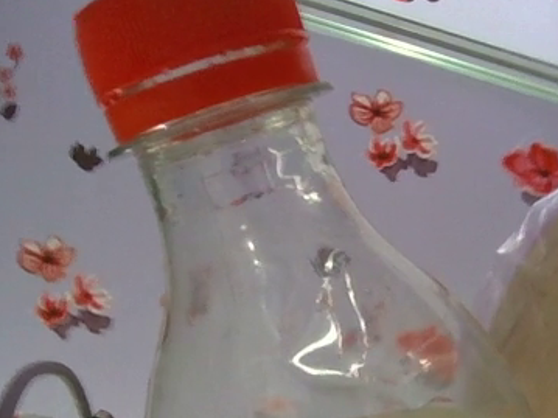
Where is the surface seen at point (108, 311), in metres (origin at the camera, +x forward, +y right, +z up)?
(0.776, -0.212, -0.130)

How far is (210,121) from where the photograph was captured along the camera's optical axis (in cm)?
8.4

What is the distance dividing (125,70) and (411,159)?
0.736 metres

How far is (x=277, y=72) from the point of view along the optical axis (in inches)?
3.34

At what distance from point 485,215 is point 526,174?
0.258ft

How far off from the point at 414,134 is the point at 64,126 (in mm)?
444

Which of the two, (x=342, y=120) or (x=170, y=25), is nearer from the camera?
(x=170, y=25)

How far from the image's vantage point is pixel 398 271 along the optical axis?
8.9 cm

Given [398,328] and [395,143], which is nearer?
[398,328]

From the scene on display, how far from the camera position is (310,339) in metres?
0.083

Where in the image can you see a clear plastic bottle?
(330,409)

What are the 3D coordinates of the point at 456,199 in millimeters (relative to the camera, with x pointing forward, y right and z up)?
(785, 234, 13)

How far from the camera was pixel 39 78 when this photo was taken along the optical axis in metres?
0.810

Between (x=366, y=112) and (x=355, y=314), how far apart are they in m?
0.738

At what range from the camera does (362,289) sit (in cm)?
8.5

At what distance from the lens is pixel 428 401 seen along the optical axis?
0.081 m

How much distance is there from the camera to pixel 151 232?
788 millimetres
